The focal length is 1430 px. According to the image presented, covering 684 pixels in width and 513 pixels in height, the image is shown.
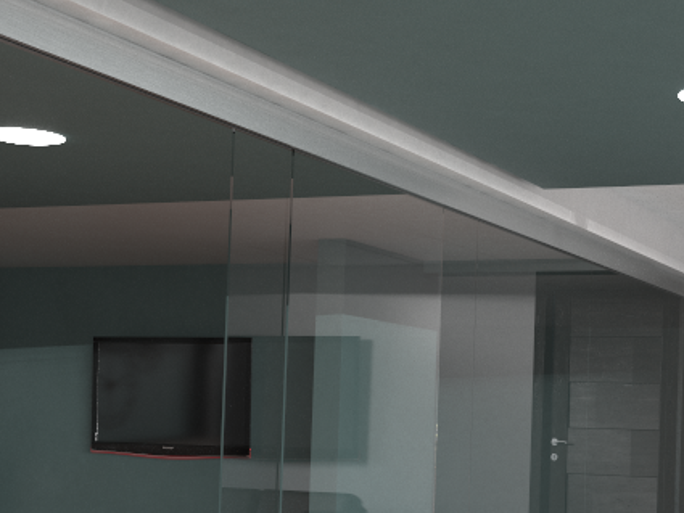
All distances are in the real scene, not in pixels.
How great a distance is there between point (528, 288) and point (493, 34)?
7.56 ft

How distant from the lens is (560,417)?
18.9ft

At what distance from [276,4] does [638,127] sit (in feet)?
4.65

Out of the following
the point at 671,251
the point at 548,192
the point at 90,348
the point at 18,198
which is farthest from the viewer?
the point at 90,348

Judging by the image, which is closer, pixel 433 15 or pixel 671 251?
pixel 433 15

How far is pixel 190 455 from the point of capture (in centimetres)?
990

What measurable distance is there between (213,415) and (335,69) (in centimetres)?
643

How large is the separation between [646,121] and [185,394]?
637 centimetres

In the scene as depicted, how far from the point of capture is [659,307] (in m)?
7.06

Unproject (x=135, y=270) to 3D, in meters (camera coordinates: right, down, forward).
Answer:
(-1.44, 0.11, 10.40)

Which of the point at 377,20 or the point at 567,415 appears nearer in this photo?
the point at 377,20

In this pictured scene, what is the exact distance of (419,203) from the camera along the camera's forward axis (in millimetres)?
4595

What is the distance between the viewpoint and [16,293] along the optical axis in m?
10.9

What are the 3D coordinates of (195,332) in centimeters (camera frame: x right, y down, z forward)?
(-101, 53, 1010)

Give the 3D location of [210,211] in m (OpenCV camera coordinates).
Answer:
(-0.67, -0.23, 7.57)

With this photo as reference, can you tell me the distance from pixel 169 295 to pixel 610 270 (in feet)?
15.0

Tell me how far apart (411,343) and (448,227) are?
0.48 m

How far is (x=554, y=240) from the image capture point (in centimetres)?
566

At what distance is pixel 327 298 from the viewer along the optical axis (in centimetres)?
405

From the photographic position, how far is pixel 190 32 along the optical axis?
334 centimetres

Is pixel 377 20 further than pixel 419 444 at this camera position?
No

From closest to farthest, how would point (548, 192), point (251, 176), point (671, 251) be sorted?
point (251, 176), point (548, 192), point (671, 251)

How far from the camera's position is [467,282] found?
4925 millimetres
